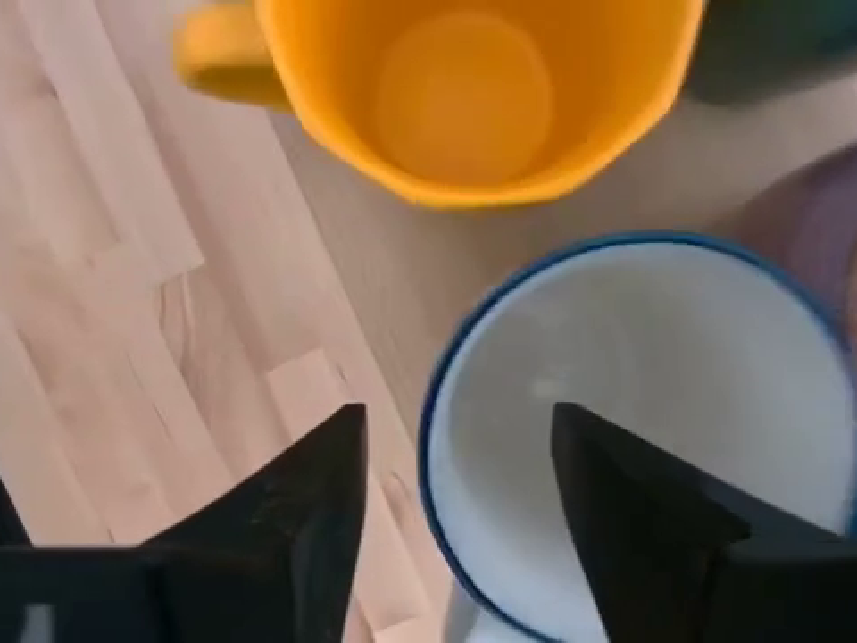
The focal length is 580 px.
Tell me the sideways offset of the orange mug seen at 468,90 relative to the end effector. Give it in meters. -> Right: 0.01 m
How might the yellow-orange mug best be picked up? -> It would be advisable to grasp it by its handle or by one side of its rim, keeping it upright.
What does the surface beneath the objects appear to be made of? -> The surface appears to be made of wood.
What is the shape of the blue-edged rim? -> Round, like a circle
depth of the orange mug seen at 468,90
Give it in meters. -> 0.19 m
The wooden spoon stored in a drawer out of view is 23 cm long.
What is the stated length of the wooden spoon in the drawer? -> The wooden spoon is stated to be 23 cm long.
